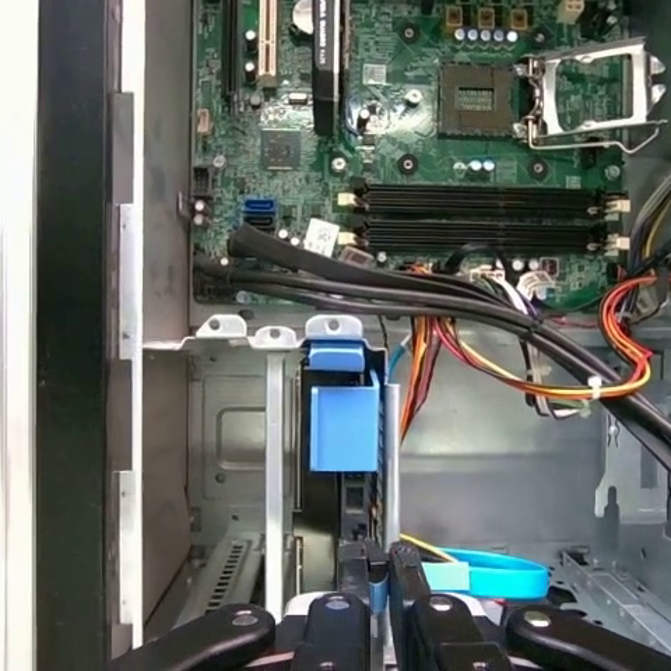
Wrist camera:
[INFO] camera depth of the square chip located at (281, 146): 30.8 cm
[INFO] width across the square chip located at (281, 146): 2.2 cm
